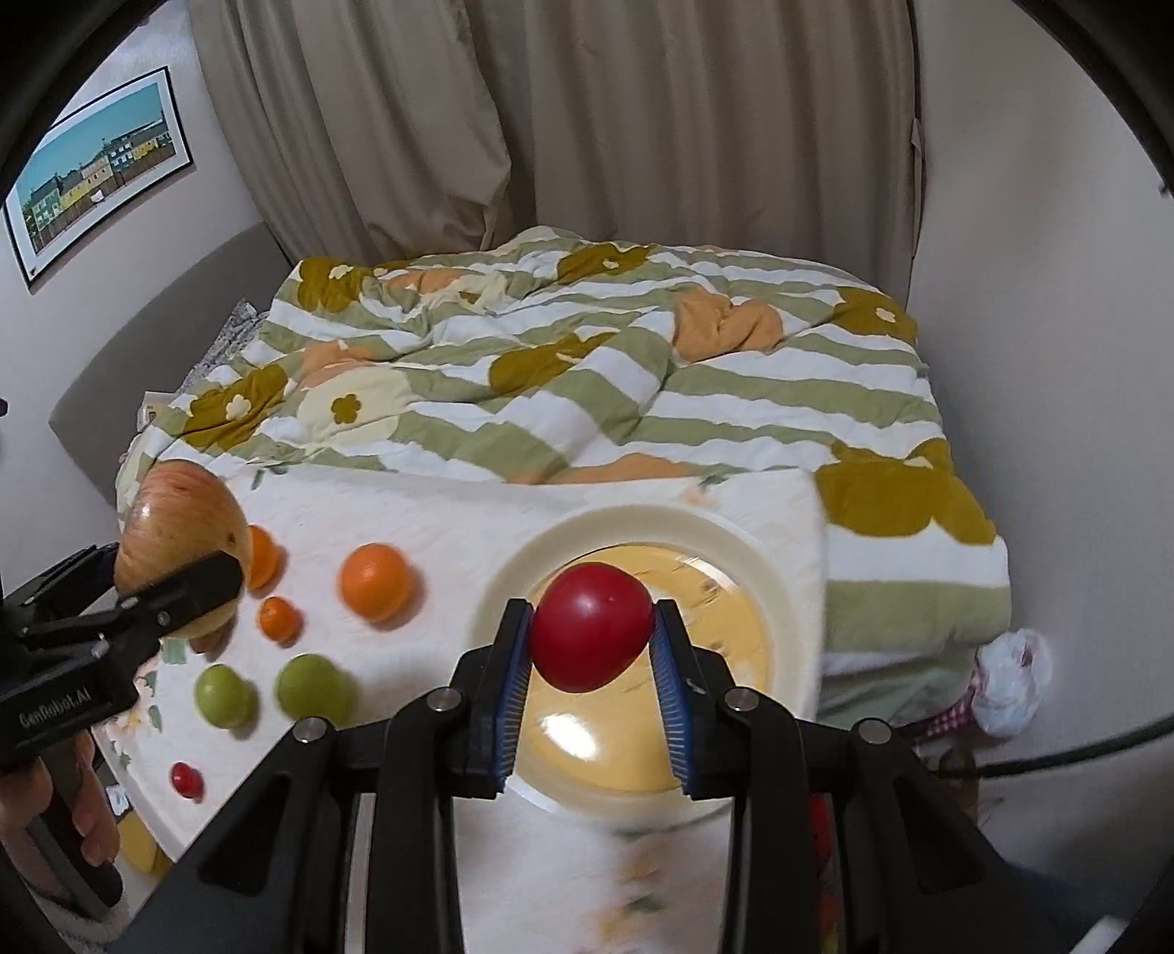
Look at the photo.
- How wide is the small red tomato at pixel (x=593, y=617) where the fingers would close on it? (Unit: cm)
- Just about 2.7 cm.
